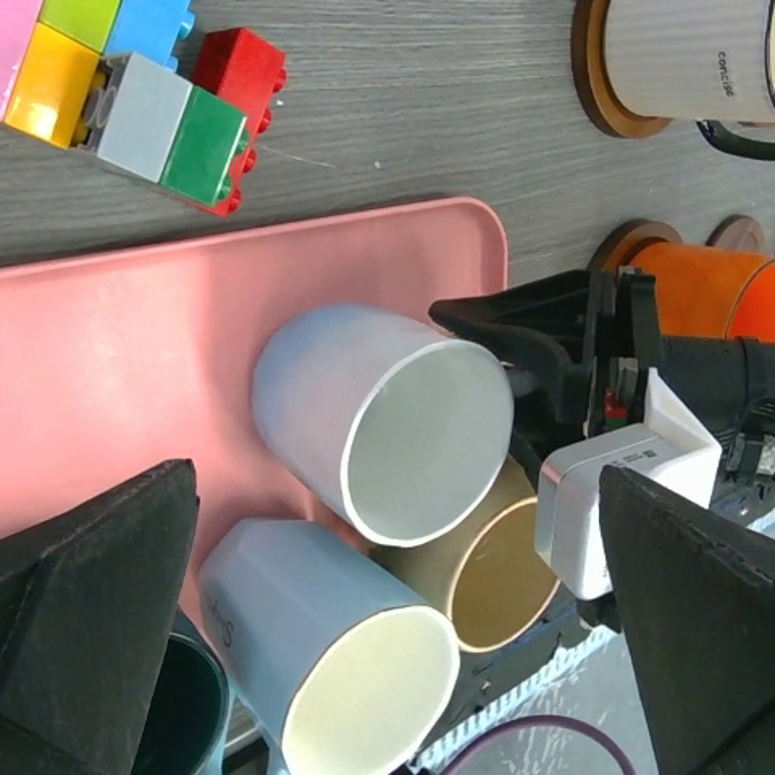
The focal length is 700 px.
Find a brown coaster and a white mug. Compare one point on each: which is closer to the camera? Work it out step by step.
Brown coaster: pixel (619, 121), depth ≈ 40.2 cm
White mug: pixel (404, 475), depth ≈ 30.4 cm
Comparison: 30.4 < 40.2
Closer: white mug
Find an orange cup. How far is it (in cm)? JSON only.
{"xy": [727, 294], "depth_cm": 38.7}
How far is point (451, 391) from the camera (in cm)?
29.6
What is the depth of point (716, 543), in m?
0.096
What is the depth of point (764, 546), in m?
0.096
